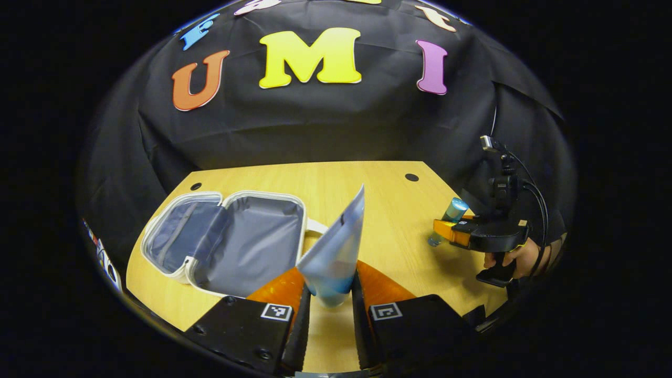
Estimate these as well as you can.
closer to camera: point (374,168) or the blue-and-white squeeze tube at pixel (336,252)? The blue-and-white squeeze tube at pixel (336,252)
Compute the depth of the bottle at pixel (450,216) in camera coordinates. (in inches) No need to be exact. 10 inches
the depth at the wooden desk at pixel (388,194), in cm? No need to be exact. 46 centimetres
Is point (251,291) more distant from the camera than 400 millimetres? No
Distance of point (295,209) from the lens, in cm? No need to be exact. 36 centimetres
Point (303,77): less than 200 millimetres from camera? No
